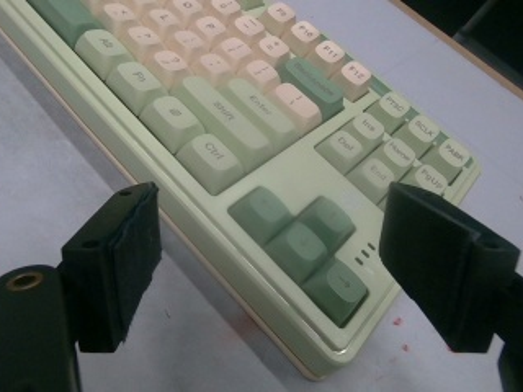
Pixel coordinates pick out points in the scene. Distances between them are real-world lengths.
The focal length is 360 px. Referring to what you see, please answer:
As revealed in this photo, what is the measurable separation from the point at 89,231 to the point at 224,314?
0.07 m

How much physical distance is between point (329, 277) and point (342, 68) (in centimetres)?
12.1

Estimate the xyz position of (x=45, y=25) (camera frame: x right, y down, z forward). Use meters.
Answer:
(-0.097, -0.076, 0.152)

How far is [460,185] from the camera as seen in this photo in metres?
0.19

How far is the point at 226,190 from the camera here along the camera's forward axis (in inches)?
5.41

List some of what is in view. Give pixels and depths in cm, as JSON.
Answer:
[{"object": "green arrow keys", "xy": [301, 240], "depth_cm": 12.7}]

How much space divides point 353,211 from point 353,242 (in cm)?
1.5

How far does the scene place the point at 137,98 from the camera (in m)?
0.14

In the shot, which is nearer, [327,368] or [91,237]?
[91,237]

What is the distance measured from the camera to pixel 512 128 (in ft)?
1.06

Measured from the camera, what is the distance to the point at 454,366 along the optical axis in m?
0.16

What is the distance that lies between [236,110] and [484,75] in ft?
1.09

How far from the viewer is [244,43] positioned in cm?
18.7

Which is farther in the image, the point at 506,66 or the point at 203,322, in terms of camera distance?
the point at 506,66

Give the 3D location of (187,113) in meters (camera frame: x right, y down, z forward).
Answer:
(-0.030, -0.034, 0.143)

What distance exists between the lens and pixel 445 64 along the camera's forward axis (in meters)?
0.35

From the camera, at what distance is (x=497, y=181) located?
0.861 feet

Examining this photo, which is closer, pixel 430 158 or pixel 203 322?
pixel 203 322
